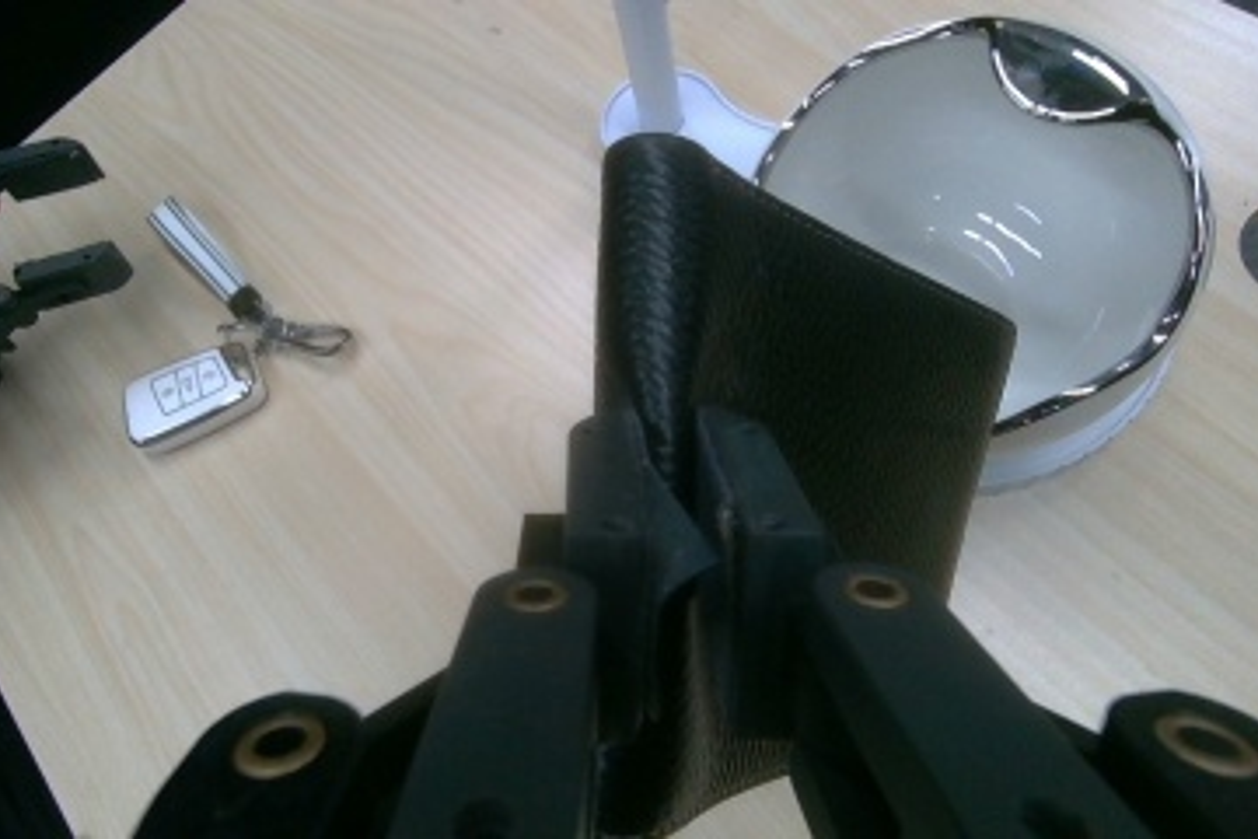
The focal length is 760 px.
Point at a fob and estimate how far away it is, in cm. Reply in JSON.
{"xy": [190, 396], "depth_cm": 35.7}
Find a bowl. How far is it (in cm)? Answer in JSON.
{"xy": [983, 148], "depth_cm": 24.2}
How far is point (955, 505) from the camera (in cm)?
18.0
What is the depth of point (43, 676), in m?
0.343
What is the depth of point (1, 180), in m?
0.336
